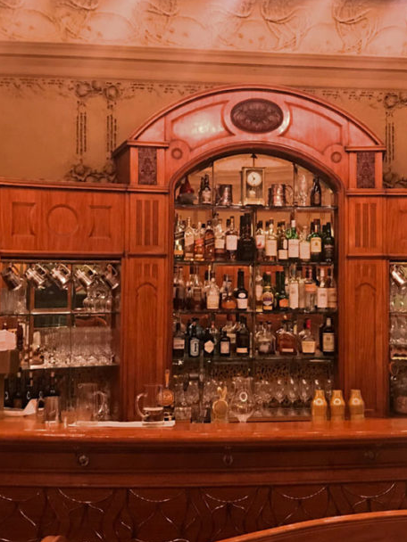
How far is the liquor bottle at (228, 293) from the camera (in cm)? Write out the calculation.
Edges: (228, 274), (228, 309)
Physical size ≈ 28.6 cm
Size in pixels = 309 − 274 = 35 px
Focal length ≈ 690 px
Distance from the camera = focal length × physical size ÷ size in pixels = 690 × 28.6 ÷ 35 = 563.8 cm
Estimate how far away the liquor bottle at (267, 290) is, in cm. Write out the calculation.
Edges: (267, 273), (268, 312)
Physical size ≈ 30.6 cm
Size in pixels = √((268 − 267)² + (312 − 273)²) = 39 px
Distance from the camera = focal length × physical size ÷ size in pixels = 690 × 30.6 ÷ 39 = 541.4 cm
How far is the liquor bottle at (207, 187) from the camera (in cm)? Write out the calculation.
Edges: (206, 173), (206, 204)
Physical size ≈ 24.4 cm
Size in pixels = 204 − 173 = 31 px
Distance from the camera = focal length × physical size ÷ size in pixels = 690 × 24.4 ÷ 31 = 543.1 cm
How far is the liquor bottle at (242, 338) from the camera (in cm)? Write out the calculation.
Edges: (242, 316), (242, 355)
Physical size ≈ 31.1 cm
Size in pixels = 355 − 316 = 39 px
Distance from the camera = focal length × physical size ÷ size in pixels = 690 × 31.1 ÷ 39 = 550.2 cm
